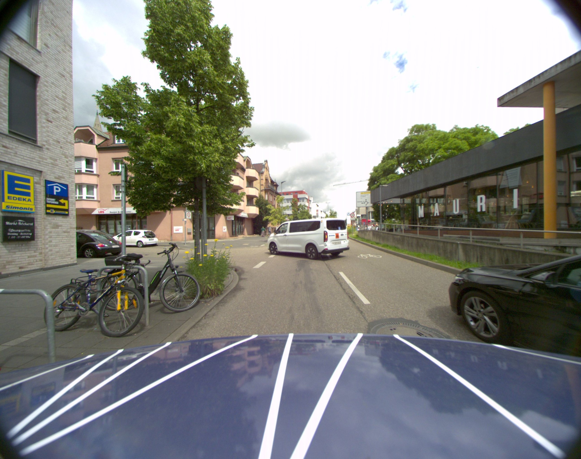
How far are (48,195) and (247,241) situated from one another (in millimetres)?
15020

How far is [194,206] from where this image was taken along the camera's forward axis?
5.58 meters

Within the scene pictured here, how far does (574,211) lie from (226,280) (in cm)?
1246

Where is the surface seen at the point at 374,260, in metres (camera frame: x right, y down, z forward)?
(3.89, 1.35, 9.54)

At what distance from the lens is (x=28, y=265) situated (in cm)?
692

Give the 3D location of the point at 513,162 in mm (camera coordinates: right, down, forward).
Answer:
(9635, -3015, 8874)

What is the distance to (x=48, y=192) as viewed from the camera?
295 inches

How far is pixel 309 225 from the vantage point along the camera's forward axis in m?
9.90

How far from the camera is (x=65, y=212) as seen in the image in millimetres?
8039

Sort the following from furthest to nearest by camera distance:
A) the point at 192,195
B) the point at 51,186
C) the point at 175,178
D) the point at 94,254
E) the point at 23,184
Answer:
the point at 94,254
the point at 51,186
the point at 23,184
the point at 192,195
the point at 175,178

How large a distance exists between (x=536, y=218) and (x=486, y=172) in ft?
9.28

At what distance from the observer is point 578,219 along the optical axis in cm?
743

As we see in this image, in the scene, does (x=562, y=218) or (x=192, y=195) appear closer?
(x=192, y=195)

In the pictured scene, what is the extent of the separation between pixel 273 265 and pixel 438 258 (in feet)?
22.5

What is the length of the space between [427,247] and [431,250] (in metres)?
0.32

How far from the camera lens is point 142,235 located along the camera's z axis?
1665 centimetres

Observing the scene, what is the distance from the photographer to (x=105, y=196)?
21615mm

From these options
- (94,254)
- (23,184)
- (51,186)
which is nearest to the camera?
(23,184)

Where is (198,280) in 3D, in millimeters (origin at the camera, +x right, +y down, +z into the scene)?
(-1895, 975, 4133)

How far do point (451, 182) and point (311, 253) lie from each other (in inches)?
377

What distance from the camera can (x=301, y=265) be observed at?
30.4 feet

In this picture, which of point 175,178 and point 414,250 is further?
point 414,250
